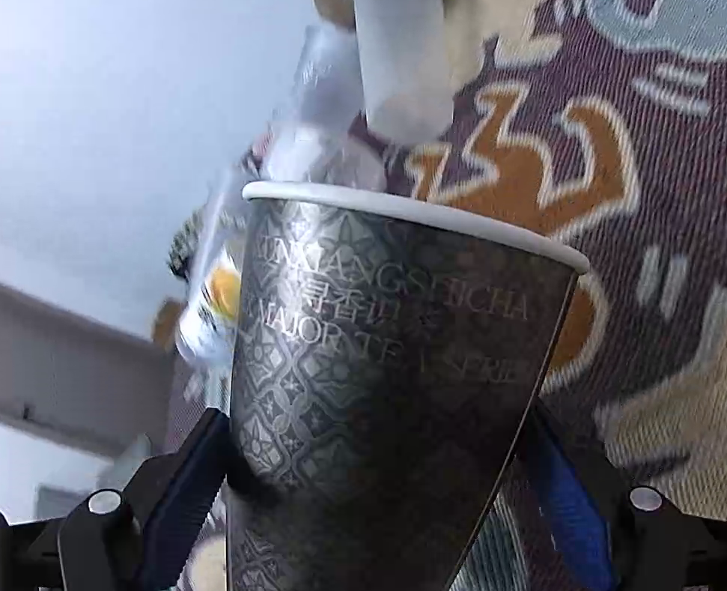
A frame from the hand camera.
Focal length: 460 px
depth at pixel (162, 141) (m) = 1.8
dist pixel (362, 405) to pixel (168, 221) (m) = 2.4
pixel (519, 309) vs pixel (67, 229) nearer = pixel (519, 309)
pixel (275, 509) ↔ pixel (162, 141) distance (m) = 2.1
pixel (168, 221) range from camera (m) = 2.2
